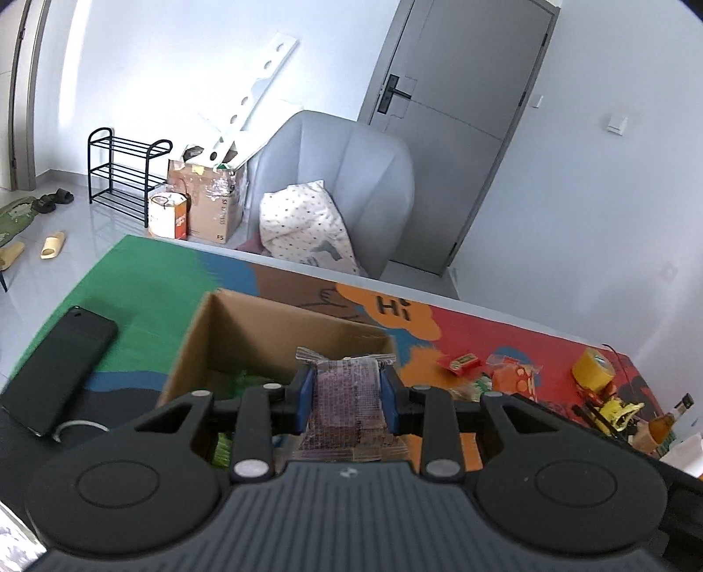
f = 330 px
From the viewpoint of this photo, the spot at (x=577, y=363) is 1.6 feet away.
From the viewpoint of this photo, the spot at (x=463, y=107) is 5.1 feet away.
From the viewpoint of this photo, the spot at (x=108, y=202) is 5.7 feet away.
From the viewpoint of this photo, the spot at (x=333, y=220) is 3.1 feet away.
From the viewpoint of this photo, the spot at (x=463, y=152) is 5.6 feet away.
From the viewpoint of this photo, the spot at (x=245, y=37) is 4.3 feet away.
